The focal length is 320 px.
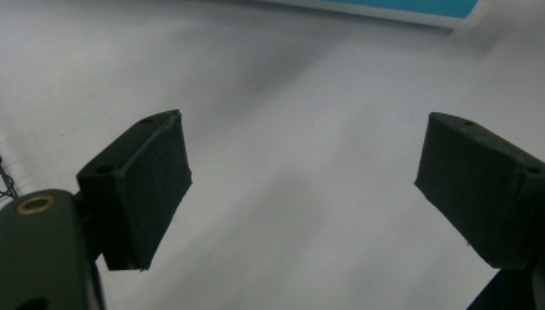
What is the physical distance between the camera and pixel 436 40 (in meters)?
0.172

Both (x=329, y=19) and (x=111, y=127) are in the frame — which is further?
(x=329, y=19)

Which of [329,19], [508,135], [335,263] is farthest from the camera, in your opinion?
[329,19]

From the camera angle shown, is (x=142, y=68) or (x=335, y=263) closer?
(x=335, y=263)

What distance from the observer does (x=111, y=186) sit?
7.0cm

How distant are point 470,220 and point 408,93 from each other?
9.2 cm

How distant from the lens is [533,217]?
2.76 inches

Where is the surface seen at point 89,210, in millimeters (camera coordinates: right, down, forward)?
(-41, 12, 73)

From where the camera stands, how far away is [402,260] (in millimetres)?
128

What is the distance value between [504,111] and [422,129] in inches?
1.76

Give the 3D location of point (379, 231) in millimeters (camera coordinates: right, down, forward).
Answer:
(45, 32, 133)

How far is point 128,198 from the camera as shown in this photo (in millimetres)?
73

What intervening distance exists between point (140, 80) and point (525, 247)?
16.8 cm

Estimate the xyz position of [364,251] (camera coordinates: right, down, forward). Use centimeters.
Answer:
(3.8, 4.0, 12.9)

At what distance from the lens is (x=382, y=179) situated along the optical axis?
142 millimetres

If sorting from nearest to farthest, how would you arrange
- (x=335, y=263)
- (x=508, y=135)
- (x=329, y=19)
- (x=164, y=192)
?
(x=164, y=192), (x=335, y=263), (x=508, y=135), (x=329, y=19)

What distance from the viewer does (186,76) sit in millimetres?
166

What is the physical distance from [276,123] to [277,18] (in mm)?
66

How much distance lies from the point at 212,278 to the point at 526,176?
4.29 inches

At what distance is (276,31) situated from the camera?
0.578ft

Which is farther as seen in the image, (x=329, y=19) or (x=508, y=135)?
(x=329, y=19)

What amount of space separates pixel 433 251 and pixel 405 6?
4.38 inches

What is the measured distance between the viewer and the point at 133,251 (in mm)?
77
